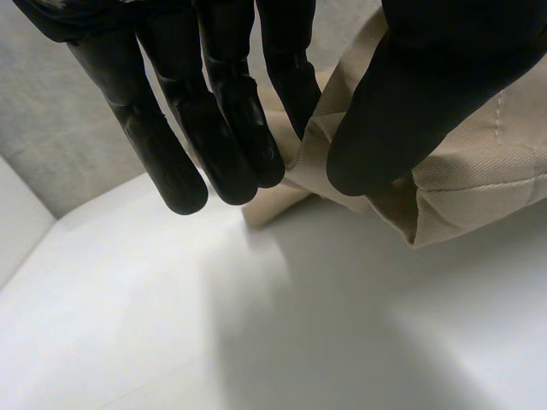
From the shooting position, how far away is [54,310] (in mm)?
376

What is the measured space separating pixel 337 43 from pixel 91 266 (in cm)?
59.5

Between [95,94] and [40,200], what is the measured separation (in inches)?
9.39

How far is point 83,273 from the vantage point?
42.5 centimetres

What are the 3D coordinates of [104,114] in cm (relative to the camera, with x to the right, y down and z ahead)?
(-31.6, -17.5, 62.2)

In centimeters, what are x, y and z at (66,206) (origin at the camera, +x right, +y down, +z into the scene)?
(-41.8, -0.3, 66.8)

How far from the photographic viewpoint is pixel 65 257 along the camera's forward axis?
0.491 metres

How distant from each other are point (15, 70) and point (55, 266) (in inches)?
13.91

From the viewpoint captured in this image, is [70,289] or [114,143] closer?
[70,289]

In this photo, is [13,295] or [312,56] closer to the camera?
[13,295]

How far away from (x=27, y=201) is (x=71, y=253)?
202mm

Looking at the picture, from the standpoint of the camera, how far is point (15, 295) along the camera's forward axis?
44.8cm

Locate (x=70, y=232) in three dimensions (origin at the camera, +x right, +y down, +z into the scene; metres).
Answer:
(-0.347, 0.043, 0.567)

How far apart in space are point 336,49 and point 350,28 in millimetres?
47

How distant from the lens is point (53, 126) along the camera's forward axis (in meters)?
0.610

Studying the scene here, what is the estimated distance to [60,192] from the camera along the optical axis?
0.658 metres

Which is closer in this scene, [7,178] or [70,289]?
[70,289]

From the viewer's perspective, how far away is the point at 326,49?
670mm

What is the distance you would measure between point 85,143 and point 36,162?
0.098 m

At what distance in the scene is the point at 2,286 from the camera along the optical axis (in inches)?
19.42

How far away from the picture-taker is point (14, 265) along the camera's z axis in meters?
0.529
